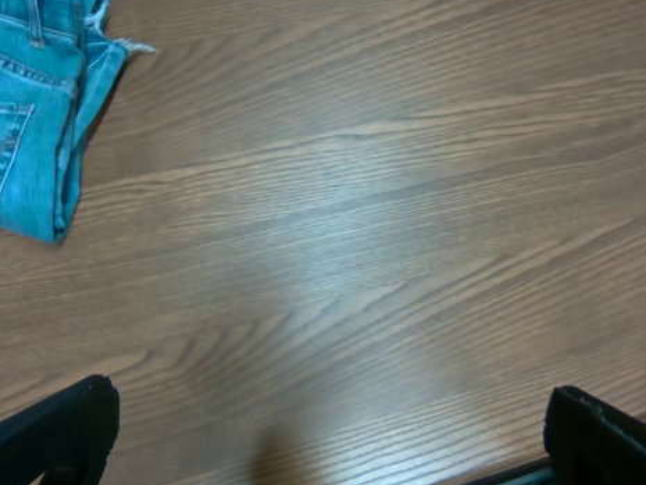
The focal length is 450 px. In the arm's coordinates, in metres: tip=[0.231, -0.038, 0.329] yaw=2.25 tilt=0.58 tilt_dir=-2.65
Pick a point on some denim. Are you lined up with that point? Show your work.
Denim: pixel (7, 61)
Spot straight below the gripper: (289, 318)
Gap right in the picture ~ -0.243 m
Gap up in the picture ~ 0.215 m
Picture right, in the arm's axes = (cos(yaw), sin(yaw)) = (cos(2.25), sin(2.25)) = (-0.628, 0.778)
Picture up, in the arm's axes = (-sin(yaw), cos(yaw)) = (-0.778, -0.628)
Move = gap right * picture right + gap up * picture up = -0.243 * (-0.628, 0.778) + 0.215 * (-0.778, -0.628) = (-0.015, -0.324) m
New position = tip + move = (0.231, -0.038) + (-0.015, -0.324) = (0.216, -0.362) m
Distance to move = sqrt((-0.015)**2 + (-0.324)**2) = 0.324 m
Lined up (within 0.02 m)? 0.324 >= 0.02, so no
